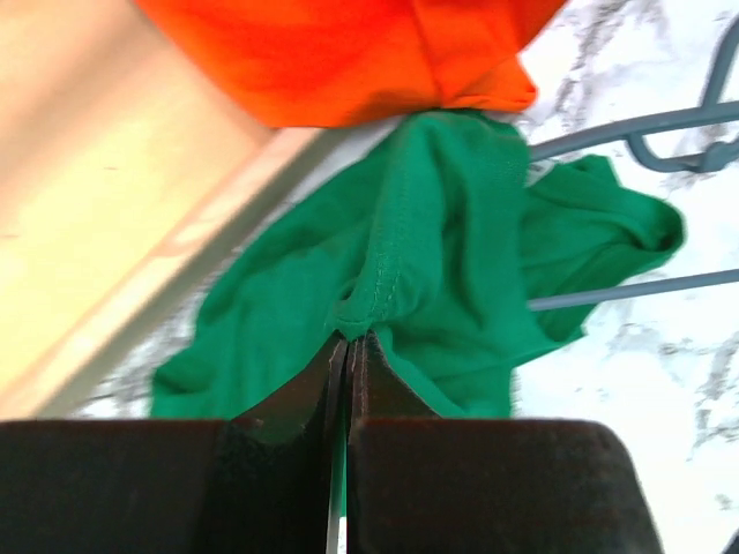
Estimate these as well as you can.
Input: Tell me if pixel (245,514) is nearer to the camera than 0.1 m. True or false?
Output: True.
Input: Along the viewing direction, how far away is pixel (219,301), in m? A rough figure will do.
Output: 0.28 m.
Input: is the camera less than 0.67 m away from pixel (136,100)
True or false?
Output: True.
Input: Using depth, how far is pixel (586,402) from pixel (136,100), in m? A rough figure will do.
Output: 0.37 m.
Input: Need depth of pixel (2,182) from the camera. (in m) A rough figure will do.
Output: 0.28 m.
Input: Pixel (666,328) is less than 0.5 m from camera, true? True or false?
Output: True.
